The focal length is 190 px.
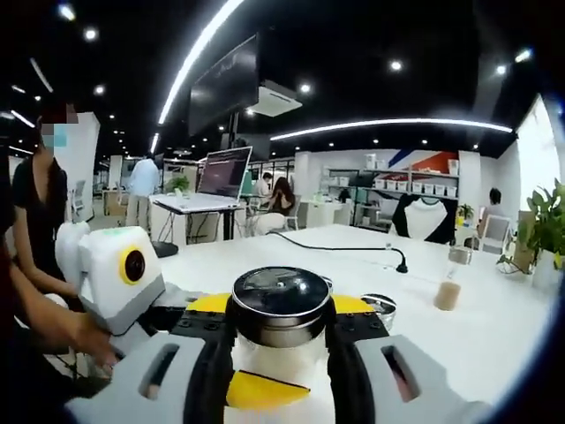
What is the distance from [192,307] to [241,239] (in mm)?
600

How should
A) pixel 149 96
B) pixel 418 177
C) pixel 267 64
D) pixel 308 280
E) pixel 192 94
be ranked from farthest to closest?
pixel 418 177 > pixel 149 96 > pixel 267 64 > pixel 192 94 > pixel 308 280

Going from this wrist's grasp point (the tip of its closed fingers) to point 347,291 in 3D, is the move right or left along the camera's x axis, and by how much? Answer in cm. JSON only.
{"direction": "right", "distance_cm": 12.4}

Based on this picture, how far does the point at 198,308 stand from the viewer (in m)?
0.078

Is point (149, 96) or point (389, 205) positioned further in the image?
point (389, 205)

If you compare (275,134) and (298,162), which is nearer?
(275,134)

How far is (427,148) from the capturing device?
12.406 feet

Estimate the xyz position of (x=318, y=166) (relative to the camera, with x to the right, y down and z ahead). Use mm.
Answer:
(1189, -1437, 5740)

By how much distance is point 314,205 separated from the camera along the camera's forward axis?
3547mm

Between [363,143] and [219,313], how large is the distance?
19.431 ft

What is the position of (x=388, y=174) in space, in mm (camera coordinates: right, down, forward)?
(3038, -1048, 4552)

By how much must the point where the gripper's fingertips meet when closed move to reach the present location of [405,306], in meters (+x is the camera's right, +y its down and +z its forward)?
(0.227, 0.125, 0.135)

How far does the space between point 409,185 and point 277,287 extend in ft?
16.702

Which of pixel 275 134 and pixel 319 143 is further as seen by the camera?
pixel 319 143

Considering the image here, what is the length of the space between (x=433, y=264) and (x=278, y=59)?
2.978m

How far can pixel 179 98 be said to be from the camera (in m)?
2.953

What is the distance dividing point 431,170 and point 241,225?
483.3 cm

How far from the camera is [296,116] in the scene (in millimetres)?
4111

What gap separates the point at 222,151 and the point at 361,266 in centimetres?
77.6

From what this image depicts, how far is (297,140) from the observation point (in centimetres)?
541.6

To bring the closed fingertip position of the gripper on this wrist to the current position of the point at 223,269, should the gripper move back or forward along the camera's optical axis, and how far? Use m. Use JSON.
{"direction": "forward", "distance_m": 0.276}

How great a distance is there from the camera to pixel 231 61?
0.600 m

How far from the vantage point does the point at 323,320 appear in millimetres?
88

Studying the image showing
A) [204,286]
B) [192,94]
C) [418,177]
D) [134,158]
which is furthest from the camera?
[134,158]

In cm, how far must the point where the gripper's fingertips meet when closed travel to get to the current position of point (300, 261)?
39.4

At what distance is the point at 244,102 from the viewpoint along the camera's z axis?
0.584 m

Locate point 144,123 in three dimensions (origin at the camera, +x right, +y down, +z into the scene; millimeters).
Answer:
(-3815, -2475, 3739)
